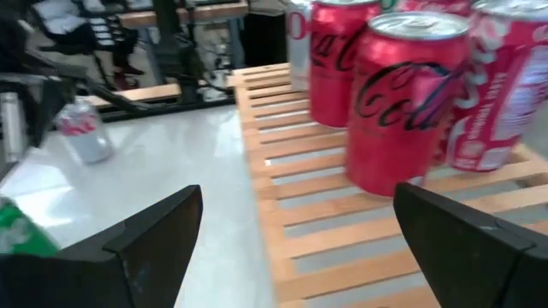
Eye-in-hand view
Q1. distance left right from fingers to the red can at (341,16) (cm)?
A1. Right by 4.6 cm.

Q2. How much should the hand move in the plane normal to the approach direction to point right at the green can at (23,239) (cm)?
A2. Left by 30.5 cm / down by 15.1 cm.

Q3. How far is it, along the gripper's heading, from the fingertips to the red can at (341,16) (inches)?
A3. Around 6.4 in.

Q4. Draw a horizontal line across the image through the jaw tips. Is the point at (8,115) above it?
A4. Yes.

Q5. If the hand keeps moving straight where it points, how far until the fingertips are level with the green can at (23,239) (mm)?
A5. Around 170 mm.

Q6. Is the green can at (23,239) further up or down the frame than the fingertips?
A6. Down.

